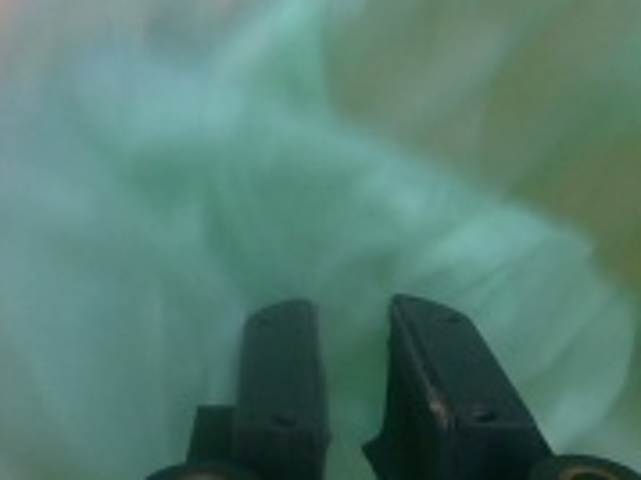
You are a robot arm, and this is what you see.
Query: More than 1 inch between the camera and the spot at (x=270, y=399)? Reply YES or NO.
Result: YES.
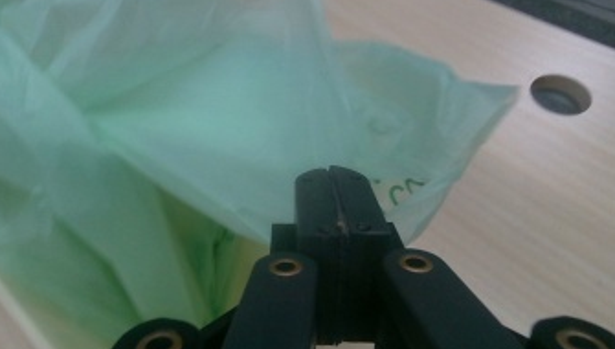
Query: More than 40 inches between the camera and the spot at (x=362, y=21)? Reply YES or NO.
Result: NO.
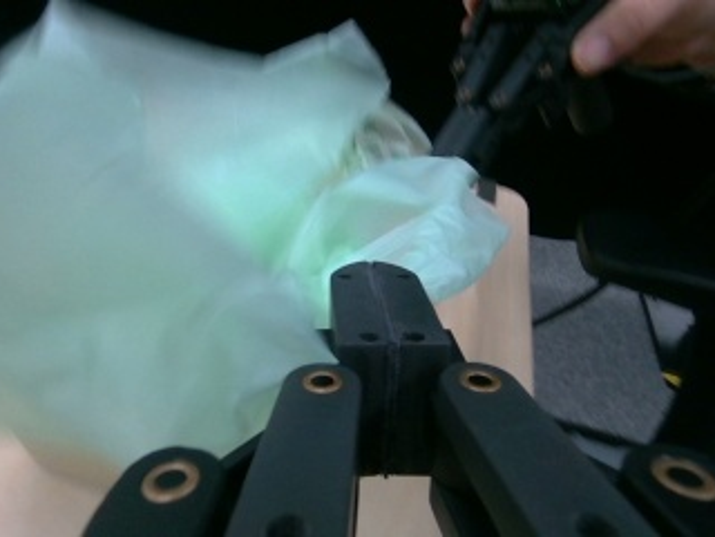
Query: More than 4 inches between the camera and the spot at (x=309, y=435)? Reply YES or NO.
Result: NO.
